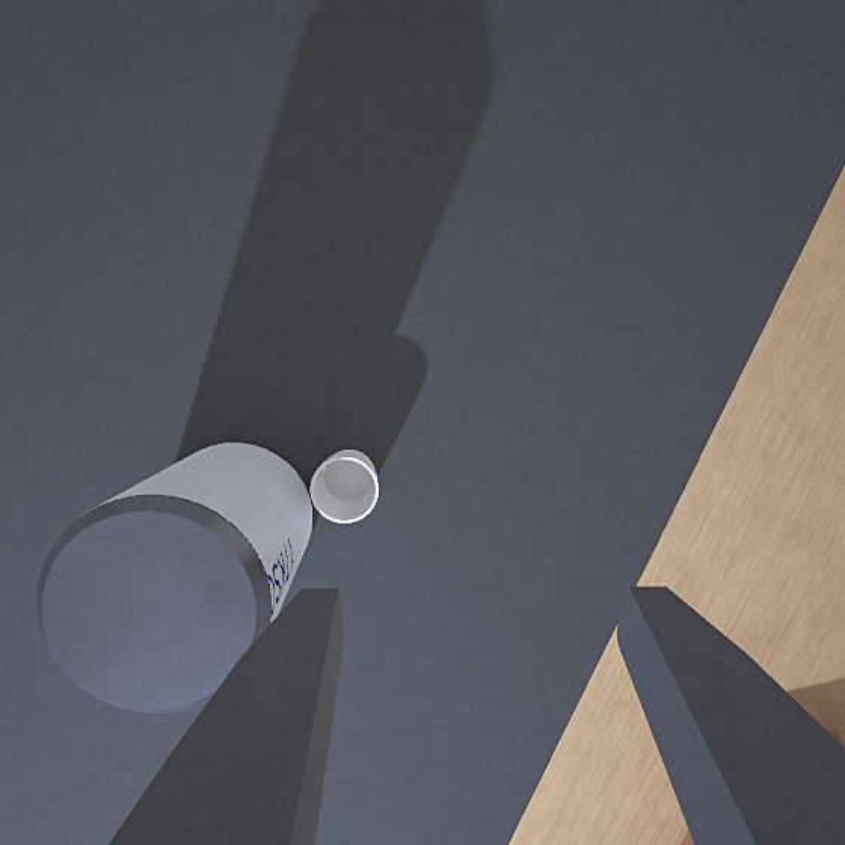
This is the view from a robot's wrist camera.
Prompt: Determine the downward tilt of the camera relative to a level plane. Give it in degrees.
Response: 82 degrees.

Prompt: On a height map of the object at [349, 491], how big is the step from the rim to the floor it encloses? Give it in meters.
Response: 0.03m.

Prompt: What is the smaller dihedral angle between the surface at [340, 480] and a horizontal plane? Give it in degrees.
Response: 0 degrees.

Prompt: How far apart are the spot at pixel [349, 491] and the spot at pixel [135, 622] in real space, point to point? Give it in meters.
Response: 0.12m.

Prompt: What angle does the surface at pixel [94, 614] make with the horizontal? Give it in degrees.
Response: 0 degrees.

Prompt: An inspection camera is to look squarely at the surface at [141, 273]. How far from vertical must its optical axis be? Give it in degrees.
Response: 0 degrees.

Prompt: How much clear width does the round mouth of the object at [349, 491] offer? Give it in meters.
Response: 0.03m.

